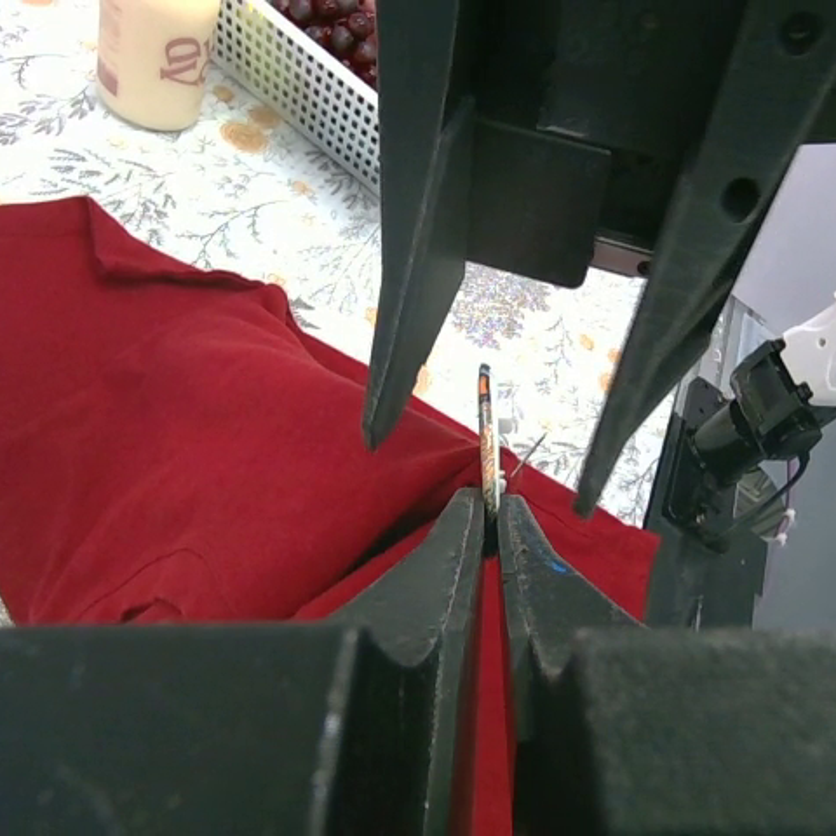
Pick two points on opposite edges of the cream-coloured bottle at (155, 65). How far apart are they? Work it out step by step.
Actual size ~ 7.9 cm
Edges: (98, 65), (208, 65)
Size in pixels = 208 - 98 = 110 px
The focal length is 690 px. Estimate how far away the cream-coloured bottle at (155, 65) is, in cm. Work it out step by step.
Distance = focal length * actual size / size in pixels = 690 * 7.9 / 110 = 49.6 cm
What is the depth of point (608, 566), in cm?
52.9
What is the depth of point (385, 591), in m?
0.090
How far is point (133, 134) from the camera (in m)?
0.535
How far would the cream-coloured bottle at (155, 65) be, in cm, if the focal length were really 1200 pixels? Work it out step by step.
Distance = focal length * actual size / size in pixels = 1200 * 7.9 / 110 = 86.2 cm
